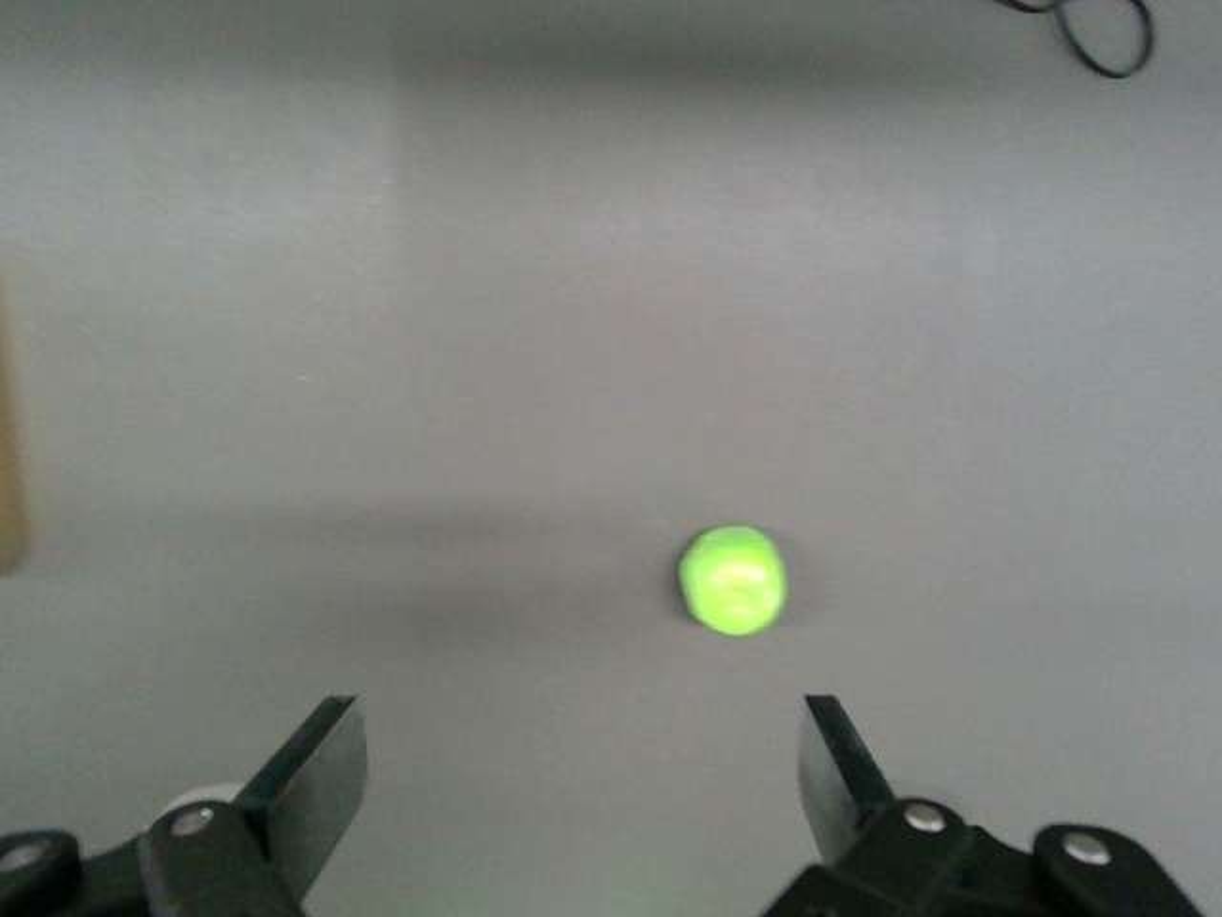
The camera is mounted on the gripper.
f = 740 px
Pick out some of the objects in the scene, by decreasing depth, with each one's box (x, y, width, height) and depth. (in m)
tan wooden object: [0, 302, 29, 271]; 0.585 m
bright green ball: [678, 525, 109, 111]; 0.513 m

